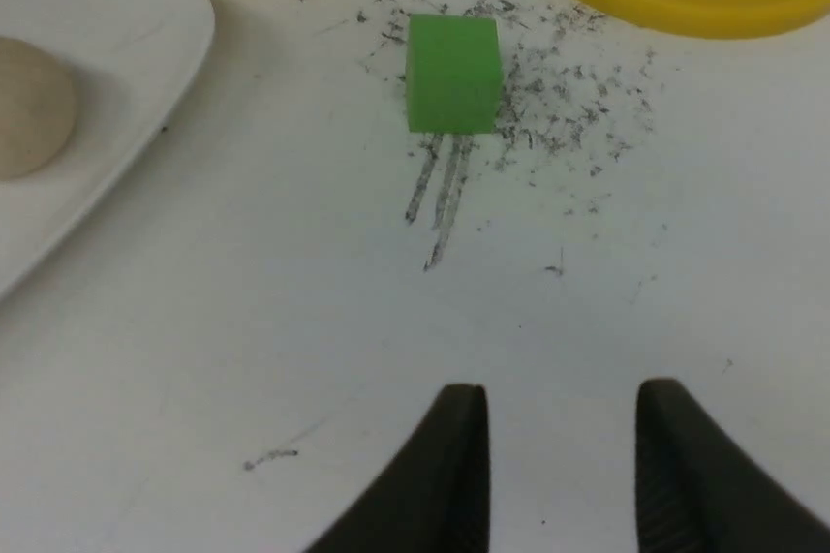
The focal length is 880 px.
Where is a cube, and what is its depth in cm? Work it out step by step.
Pixel: (451, 43)
Edges: (451, 132), (457, 16)
Size in pixels = sqrt((457 - 451)**2 + (132 - 16)**2) = 116 px
Real size ~ 4.6 cm
Depth = focal length * real size / size in pixels = 880 * 4.6 / 116 = 34.9 cm
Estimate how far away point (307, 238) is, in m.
0.323
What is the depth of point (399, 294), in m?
0.316
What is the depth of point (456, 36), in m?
0.346
